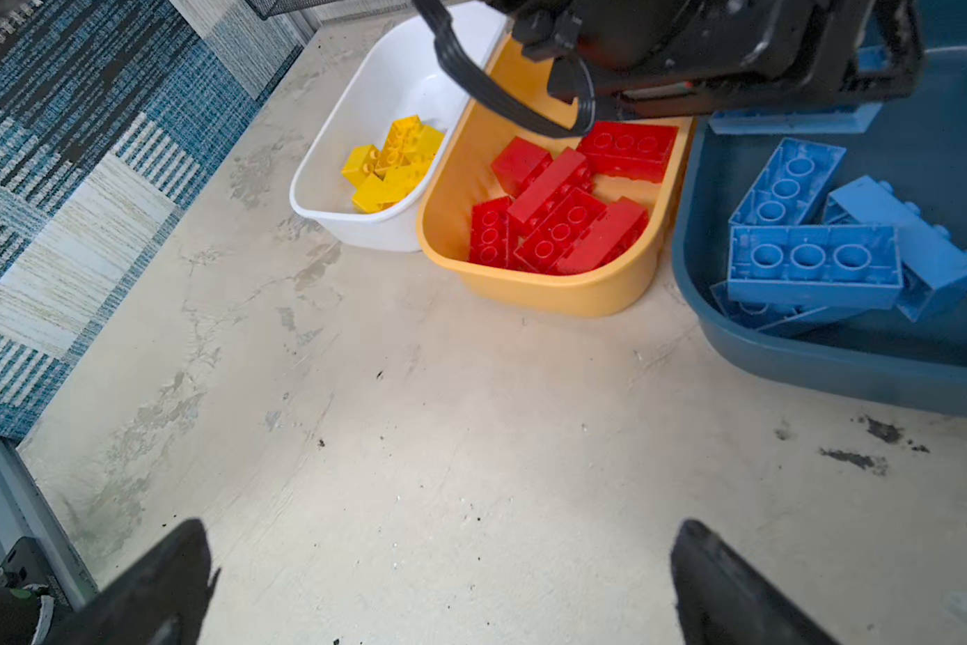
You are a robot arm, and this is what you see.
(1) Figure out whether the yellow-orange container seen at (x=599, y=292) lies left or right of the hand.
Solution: Right.
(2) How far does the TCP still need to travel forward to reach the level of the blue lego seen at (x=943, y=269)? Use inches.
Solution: About 5.0 in.
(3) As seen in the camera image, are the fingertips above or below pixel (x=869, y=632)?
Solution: Above.
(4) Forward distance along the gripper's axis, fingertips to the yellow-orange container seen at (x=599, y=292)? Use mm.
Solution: About 176 mm.
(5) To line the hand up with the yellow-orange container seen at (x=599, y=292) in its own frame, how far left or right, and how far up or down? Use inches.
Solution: Right: 3.5 in, then down: 1.2 in.
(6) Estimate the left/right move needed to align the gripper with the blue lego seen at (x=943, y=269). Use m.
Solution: Right: 0.220 m.
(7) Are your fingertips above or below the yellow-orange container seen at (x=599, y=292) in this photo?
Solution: Below.
